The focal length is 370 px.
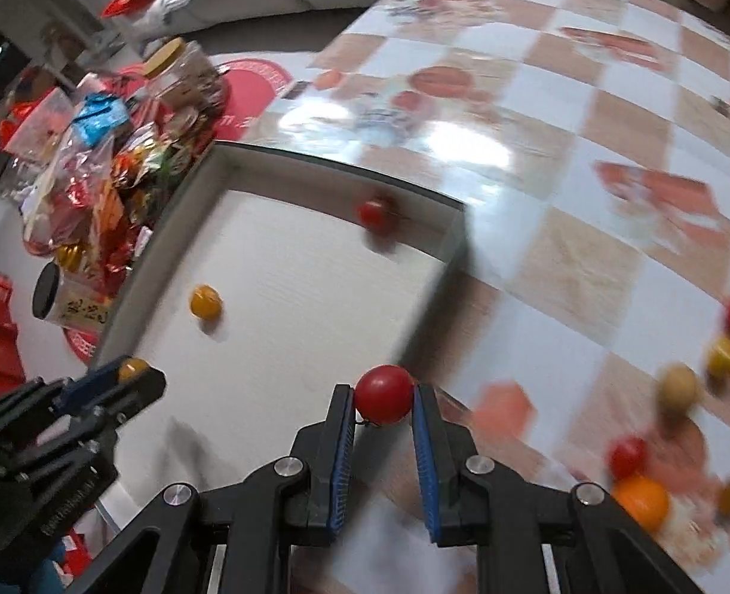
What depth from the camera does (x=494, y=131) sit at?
223mm

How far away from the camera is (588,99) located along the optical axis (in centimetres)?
20.8

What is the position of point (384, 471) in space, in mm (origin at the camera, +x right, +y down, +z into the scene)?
(10, 93, 180)

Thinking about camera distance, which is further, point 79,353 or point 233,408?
point 79,353

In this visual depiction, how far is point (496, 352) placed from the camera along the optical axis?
182 mm

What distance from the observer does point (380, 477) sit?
0.589 feet

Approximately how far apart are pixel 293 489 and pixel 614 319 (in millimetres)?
178

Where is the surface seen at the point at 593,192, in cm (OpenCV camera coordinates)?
(13.9, -6.5, 18.8)

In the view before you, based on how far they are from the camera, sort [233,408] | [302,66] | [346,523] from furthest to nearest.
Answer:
[302,66], [233,408], [346,523]

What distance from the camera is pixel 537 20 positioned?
0.818ft

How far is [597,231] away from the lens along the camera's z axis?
0.181 metres

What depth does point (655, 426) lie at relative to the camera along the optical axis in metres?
0.139

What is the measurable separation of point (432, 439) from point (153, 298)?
0.264 m

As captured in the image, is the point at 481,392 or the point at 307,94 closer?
the point at 481,392

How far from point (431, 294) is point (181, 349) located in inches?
7.12

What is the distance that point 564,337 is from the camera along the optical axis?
0.563 ft

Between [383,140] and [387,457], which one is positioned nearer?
[387,457]

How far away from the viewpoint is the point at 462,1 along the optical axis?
287 millimetres

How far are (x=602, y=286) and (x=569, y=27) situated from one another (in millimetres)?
264

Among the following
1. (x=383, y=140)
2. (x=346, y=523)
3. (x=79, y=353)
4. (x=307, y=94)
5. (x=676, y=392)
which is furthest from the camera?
(x=79, y=353)

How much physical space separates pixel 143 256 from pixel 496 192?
0.835 feet

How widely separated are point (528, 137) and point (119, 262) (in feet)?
2.021

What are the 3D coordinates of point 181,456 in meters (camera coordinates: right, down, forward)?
(-0.126, 0.107, 0.212)
